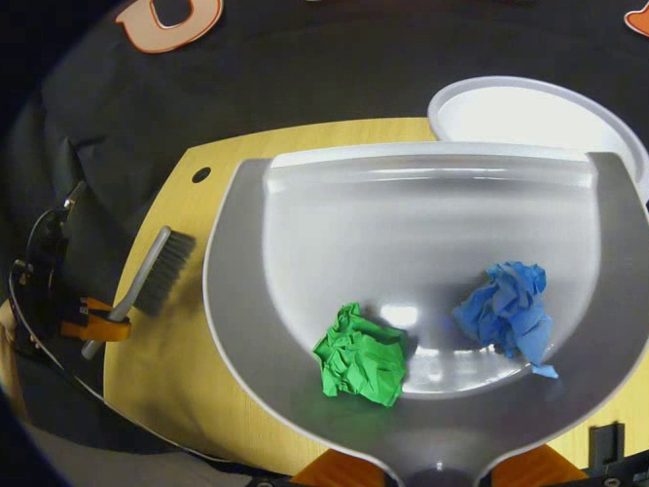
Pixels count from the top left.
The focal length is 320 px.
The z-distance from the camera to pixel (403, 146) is 16.5 centimetres.
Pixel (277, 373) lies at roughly 13.2 centimetres from the camera.
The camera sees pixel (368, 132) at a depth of 56.3 centimetres.
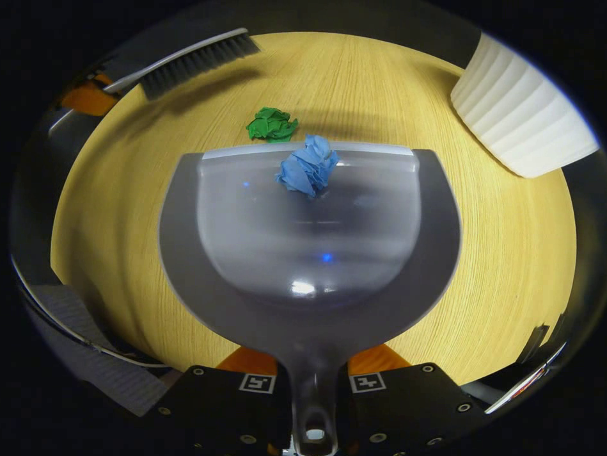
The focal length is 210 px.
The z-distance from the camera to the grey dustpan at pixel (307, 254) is 16.4 centimetres.
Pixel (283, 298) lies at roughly 15.0 centimetres from the camera.
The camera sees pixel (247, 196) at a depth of 17.5 centimetres.
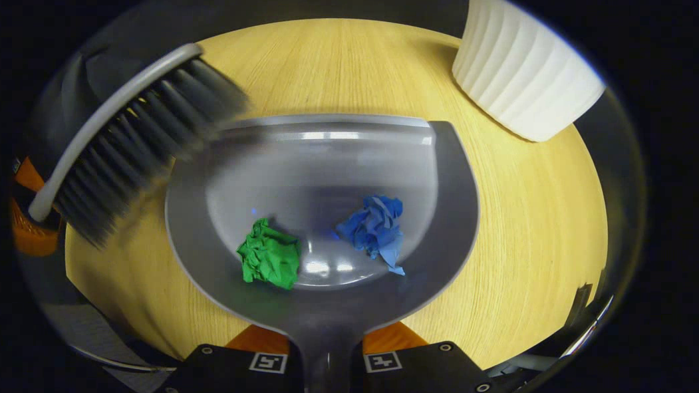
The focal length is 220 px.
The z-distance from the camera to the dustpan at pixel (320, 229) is 16.1 centimetres.
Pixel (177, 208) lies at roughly 11.6 centimetres from the camera.
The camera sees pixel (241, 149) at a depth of 16.4 centimetres.
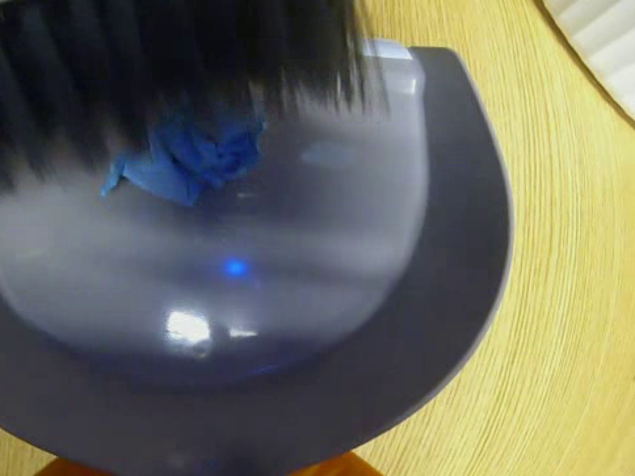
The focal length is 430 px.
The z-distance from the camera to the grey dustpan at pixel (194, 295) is 15.7 centimetres.
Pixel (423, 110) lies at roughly 18.8 centimetres from the camera.
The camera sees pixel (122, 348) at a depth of 14.4 centimetres.
